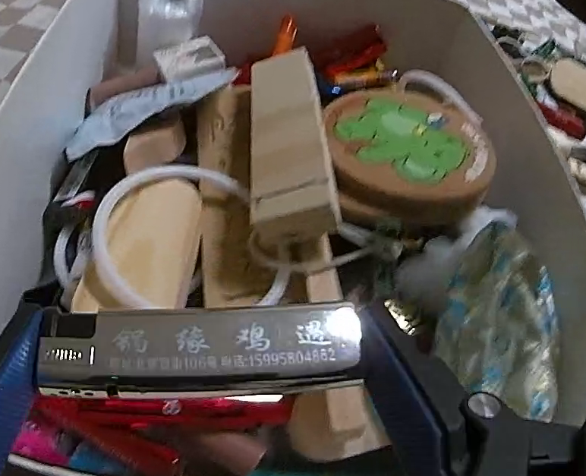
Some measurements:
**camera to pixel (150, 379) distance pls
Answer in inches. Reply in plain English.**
The estimated depth of pixel (150, 379) from the camera is 3.9 in.

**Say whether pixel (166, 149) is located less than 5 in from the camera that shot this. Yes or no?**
No.

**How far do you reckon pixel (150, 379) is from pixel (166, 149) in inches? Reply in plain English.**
A string stretched from pixel (150, 379) to pixel (166, 149) would measure 5.4 in.

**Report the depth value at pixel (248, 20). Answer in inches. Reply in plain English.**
From where the picture was taken, pixel (248, 20) is about 12.1 in away.

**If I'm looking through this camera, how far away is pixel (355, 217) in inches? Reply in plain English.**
The camera sees pixel (355, 217) at a depth of 8.0 in.

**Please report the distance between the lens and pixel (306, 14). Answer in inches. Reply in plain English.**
Relative to the camera, pixel (306, 14) sits at a depth of 12.1 in.

